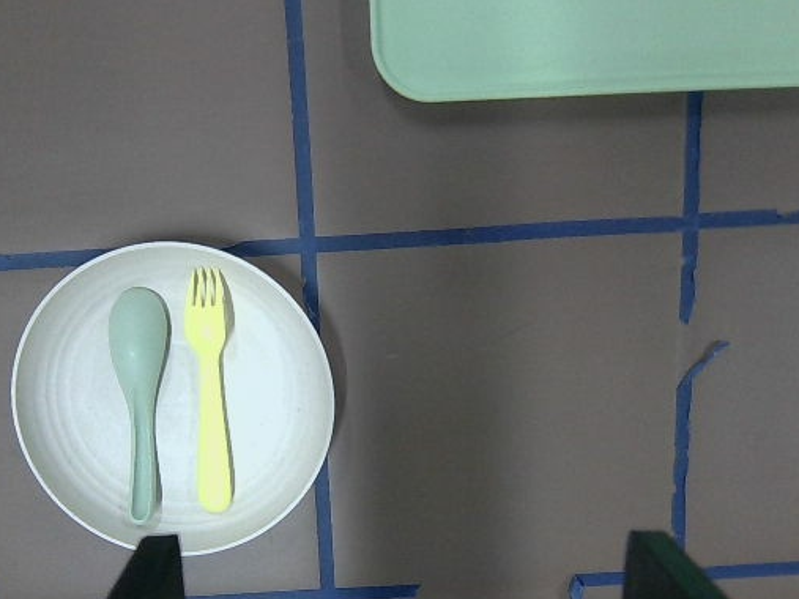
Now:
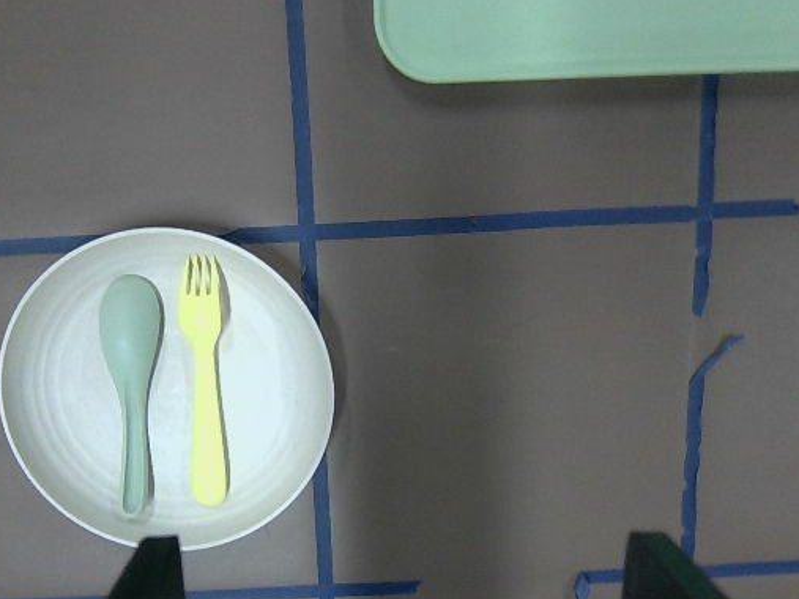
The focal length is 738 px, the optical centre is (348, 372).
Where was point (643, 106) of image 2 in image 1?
[630, 122]
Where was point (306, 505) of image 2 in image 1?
[308, 510]
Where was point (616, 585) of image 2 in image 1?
[611, 587]
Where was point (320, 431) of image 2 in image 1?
[321, 437]
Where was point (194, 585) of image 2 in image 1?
[200, 590]
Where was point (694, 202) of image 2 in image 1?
[680, 213]
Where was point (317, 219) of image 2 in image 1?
[317, 232]
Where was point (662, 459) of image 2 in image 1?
[654, 463]
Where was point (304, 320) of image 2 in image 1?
[305, 330]
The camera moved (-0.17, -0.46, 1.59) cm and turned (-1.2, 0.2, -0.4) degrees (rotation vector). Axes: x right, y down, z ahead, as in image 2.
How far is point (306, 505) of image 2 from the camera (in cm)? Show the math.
Match in image 1: (308, 510)
Lens distortion: small
Without the rotation = (308, 510) rotated by (1.2, -0.2, 0.4) degrees = (305, 494)
Shift in y = 494 - 505 = -11 px
Pixels from centre = 494 - 372 = 122 px
Depth = (focal length * move down - pixels from centre * move ahead) / shift = (738 * (-0.46) - 122 * 1.59) / (-11) = (-339.48 - 193.98) / (-11) = -533.46 / (-11) = 48.5 cm
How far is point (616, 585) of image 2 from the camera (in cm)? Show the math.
Match in image 1: (611, 587)
Lens distortion: small
Without the rotation = (611, 587) rotated by (1.2, -0.2, 0.4) degrees = (605, 572)
Shift in y = 572 - 585 = -13 px
Pixels from centre = 572 - 372 = 200 px
Depth = (focal length * move down - pixels from centre * move ahead) / shift = (738 * (-0.46) - 200 * 1.59) / (-13) = (-339.48 - 318) / (-13) = -657.48 / (-13) = 50.6 cm
